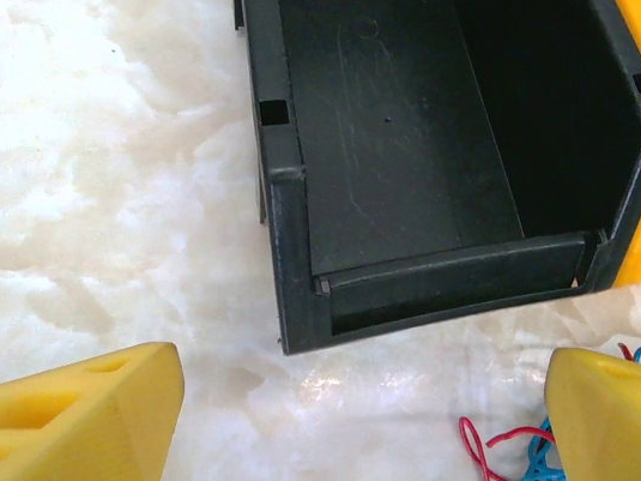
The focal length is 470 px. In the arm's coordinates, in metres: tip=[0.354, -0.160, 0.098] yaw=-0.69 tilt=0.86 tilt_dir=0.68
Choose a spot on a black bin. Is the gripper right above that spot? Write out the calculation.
Black bin: pixel (393, 133)
Going straight down, the gripper lands at: (311, 376)
Gap right in the image ~ 0.032 m
Gap up in the image ~ 0.100 m
Image right, in the arm's axes = (cos(yaw), sin(yaw)) = (cos(-0.69), sin(-0.69)) = (0.771, -0.637)
Image up, in the arm's axes = (-sin(yaw), cos(yaw)) = (0.637, 0.771)
Move = gap right * image right + gap up * image up = 0.032 * (0.771, -0.637) + 0.100 * (0.637, 0.771) = (0.088, 0.057) m
Goal = tip + move = (0.354, -0.160) + (0.088, 0.057) = (0.442, -0.103) m
Distance to move = sqrt(0.088**2 + 0.057**2) = 0.105 m
Lined up (within 0.02 m)? 0.105 >= 0.02, so no
